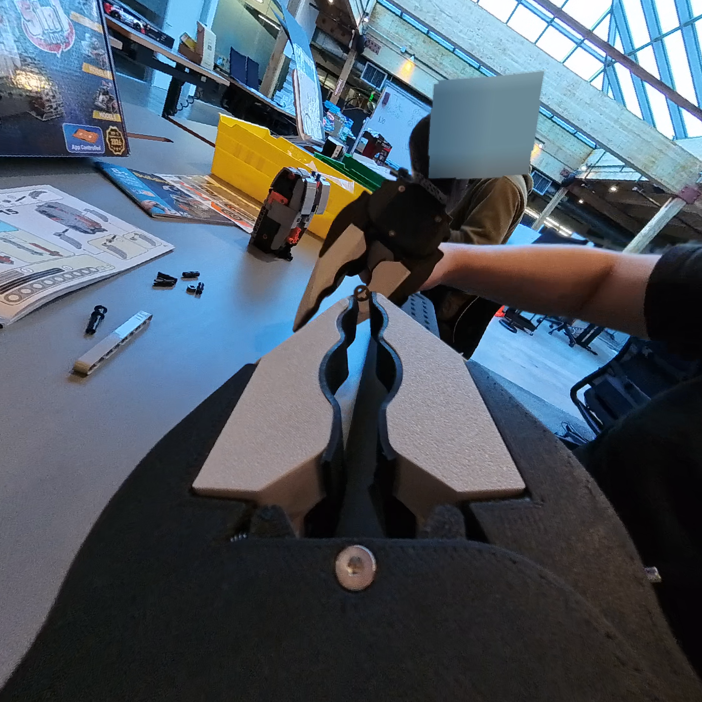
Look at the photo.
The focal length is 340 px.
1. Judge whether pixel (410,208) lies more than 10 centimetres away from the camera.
Yes.
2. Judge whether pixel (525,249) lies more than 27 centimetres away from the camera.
Yes.
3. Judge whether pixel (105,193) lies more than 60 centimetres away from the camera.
No.
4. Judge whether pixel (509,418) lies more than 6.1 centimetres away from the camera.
Yes.
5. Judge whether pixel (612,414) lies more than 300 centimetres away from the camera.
No.
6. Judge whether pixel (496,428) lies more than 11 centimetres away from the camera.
No.
